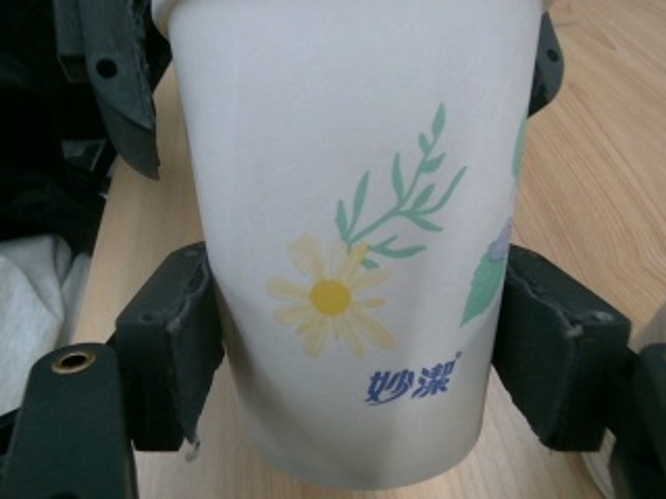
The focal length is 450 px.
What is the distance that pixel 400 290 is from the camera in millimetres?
65

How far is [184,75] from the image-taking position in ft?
0.205

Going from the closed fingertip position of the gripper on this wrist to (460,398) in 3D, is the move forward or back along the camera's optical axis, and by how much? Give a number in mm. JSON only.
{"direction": "back", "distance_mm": 35}

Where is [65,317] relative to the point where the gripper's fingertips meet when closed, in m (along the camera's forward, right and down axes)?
(0.147, -0.162, 0.034)

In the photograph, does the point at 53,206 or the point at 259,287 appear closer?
the point at 259,287

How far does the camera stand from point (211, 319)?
74mm

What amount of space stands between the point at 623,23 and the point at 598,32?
25mm

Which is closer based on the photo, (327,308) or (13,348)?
(327,308)

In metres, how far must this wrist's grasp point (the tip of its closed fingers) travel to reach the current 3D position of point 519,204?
0.191

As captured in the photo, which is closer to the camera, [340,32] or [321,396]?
[340,32]

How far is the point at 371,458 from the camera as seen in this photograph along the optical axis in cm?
7.7

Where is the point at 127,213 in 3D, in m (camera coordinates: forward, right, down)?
(0.292, -0.135, -0.024)

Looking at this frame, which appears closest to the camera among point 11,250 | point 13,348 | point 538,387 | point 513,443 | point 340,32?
point 340,32

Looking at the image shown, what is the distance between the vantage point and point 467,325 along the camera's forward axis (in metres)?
0.071

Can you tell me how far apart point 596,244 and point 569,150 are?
0.079m

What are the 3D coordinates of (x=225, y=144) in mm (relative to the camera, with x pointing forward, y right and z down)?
(61, -15, -14)

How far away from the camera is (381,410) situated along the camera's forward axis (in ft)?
0.239

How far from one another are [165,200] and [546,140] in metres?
0.255

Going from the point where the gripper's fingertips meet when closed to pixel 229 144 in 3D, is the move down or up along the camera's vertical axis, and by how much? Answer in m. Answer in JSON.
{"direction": "up", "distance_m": 0.021}

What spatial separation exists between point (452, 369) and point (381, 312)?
1.7 cm

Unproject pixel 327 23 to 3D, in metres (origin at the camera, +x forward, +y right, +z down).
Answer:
(0.052, -0.001, -0.026)

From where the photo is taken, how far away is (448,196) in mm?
61

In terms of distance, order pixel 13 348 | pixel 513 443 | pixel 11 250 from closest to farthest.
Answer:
pixel 513 443 → pixel 13 348 → pixel 11 250

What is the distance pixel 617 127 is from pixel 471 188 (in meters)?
0.306

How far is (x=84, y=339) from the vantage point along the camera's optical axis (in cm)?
23.4

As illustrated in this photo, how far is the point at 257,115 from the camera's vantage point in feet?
0.187

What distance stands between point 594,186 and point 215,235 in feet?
0.884
